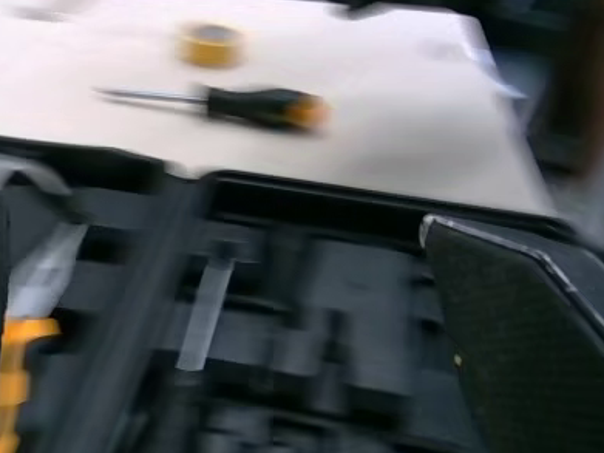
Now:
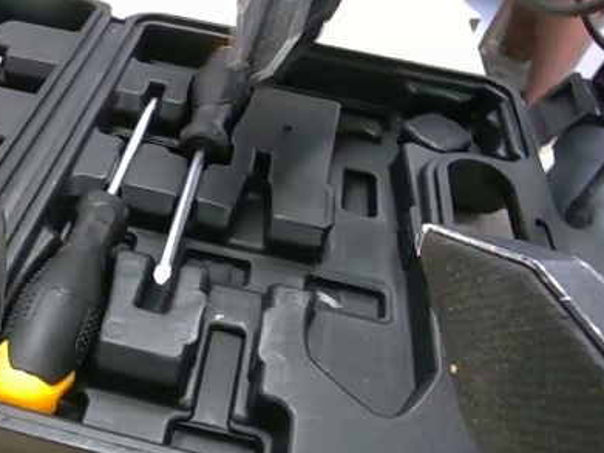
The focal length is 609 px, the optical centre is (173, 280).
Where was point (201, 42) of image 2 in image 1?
[272, 196]
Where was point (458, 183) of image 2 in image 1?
hidden
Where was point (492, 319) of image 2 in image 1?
on the gripper
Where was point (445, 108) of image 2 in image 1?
hidden
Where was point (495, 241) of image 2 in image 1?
on the gripper
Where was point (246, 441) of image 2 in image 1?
out of view
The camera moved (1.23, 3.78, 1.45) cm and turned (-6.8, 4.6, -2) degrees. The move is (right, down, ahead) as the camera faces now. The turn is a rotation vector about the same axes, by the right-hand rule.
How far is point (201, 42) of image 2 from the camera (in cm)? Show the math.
Match in image 1: (272, 196)
Lens distortion: small
Corrected for the turn = (272, 196) rotated by (6.8, -4.6, 2) degrees = (228, 125)
Shift in y = 125 - 42 = 83 px
Pixels from centre = 125 - 280 = -155 px
Depth = (focal length × move down - pixels from centre × move ahead) / shift = (609 × 3.78 - (-155) × 1.45) / 83 = (2302.02 - (-224.75)) / 83 = 2526.77 / 83 = 30.4 cm
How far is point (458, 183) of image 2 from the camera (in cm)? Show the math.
Match in image 1: hidden, so can't triangulate
Estimated depth ≈ 24.9 cm
